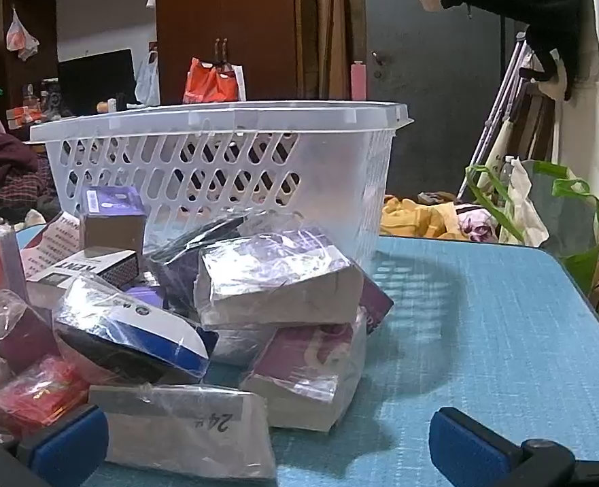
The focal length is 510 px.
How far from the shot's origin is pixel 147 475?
180 millimetres

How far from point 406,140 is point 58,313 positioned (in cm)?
268.6

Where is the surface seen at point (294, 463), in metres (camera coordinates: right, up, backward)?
(-0.001, -0.087, -0.188)

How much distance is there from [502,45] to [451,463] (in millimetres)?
2847

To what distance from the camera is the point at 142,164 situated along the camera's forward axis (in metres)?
0.33

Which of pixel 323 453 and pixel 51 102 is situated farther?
pixel 51 102

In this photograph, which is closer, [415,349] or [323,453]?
[323,453]

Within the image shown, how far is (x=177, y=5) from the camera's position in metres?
2.44

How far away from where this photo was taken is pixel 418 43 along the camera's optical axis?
2550 millimetres

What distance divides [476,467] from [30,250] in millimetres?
311

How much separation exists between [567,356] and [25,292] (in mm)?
317

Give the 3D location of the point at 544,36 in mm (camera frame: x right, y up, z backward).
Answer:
(669, 574, -1186)

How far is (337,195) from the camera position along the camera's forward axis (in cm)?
30.6

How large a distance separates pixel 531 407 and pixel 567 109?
145.7 cm

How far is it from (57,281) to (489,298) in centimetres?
27.6

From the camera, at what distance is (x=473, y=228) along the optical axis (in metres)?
1.16

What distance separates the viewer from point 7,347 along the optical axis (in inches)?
8.06

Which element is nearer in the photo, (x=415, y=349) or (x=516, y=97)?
(x=415, y=349)

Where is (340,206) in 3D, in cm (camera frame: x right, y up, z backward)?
(2.5, 2.3, -30.9)

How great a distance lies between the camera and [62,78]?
297.1cm

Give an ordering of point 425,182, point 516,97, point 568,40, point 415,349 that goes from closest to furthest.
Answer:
point 415,349 → point 568,40 → point 516,97 → point 425,182

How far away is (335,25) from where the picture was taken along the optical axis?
264.5cm

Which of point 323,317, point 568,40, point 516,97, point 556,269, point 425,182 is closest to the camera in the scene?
point 323,317
